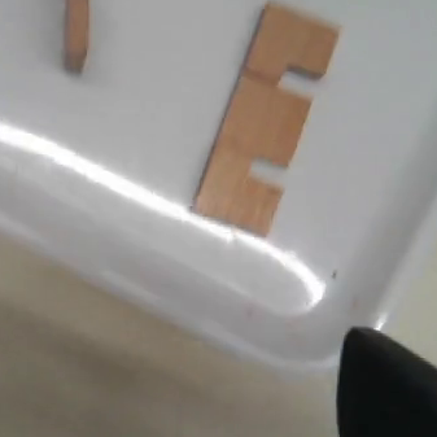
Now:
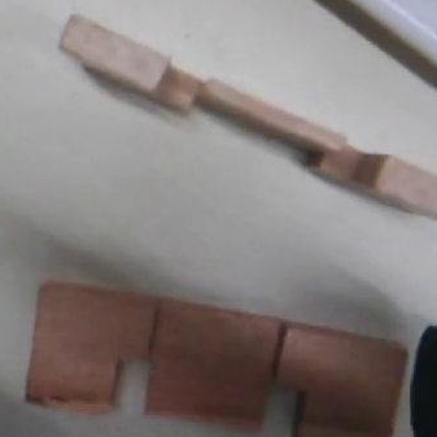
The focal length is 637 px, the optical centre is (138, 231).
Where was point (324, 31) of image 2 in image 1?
out of view
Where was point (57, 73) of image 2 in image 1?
out of view
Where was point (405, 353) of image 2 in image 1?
on the gripper
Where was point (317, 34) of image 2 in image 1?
out of view
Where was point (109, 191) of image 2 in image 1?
out of view
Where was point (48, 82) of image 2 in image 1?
out of view
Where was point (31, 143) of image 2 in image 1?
out of view
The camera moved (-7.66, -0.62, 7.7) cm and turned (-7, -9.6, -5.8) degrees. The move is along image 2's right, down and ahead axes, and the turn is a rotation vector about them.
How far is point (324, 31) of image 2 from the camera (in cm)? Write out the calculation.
Same point in image 1: out of view, so can't triangulate
Depth ~ 12.5 cm
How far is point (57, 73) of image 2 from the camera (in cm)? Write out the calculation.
Same point in image 1: out of view, so can't triangulate
Depth ~ 12.8 cm
